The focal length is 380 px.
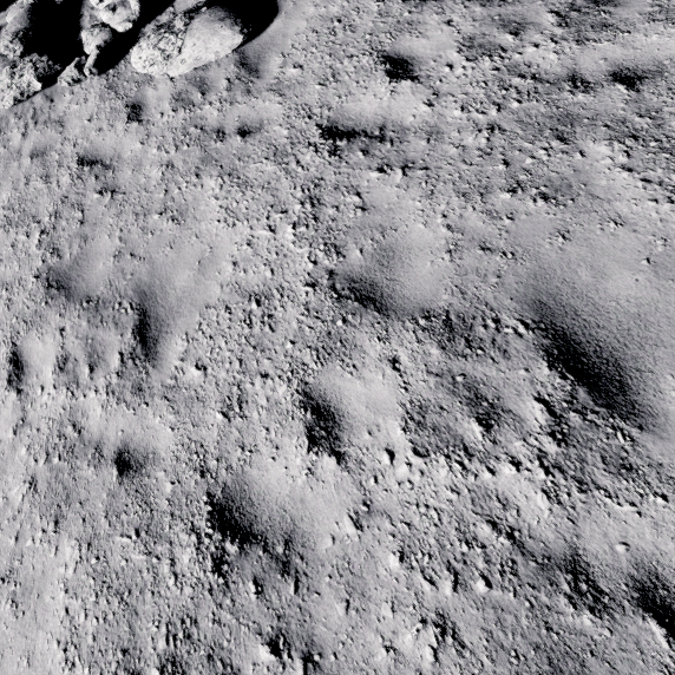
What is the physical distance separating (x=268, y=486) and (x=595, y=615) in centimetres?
223

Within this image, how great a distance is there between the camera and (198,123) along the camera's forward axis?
5.46 m

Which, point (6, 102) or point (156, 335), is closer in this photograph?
point (156, 335)

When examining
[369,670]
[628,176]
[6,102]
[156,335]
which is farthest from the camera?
[6,102]

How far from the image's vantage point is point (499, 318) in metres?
2.87

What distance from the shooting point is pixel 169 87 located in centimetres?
598

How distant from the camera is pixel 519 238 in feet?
10.2

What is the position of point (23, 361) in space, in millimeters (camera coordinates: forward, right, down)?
(4693, -3846, 305)

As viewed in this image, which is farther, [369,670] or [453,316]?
[453,316]

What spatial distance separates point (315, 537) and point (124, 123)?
658 cm

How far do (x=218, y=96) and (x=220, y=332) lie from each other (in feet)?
12.5

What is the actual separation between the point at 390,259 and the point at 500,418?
65.8 inches

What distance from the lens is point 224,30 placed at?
567 cm

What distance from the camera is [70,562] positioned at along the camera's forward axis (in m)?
3.28

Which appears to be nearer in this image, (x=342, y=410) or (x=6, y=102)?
(x=342, y=410)

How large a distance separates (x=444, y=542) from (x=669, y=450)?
146 centimetres

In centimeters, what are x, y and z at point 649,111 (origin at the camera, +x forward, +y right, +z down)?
(326, 267, -193)

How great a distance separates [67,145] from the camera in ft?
20.7

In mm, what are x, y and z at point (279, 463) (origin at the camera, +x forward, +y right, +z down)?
(3030, -471, 1023)

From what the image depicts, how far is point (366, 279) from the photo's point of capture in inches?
135

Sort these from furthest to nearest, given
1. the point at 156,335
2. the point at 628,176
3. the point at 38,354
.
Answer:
the point at 38,354, the point at 156,335, the point at 628,176

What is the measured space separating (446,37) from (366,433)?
179 inches

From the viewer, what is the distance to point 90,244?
5.15 meters
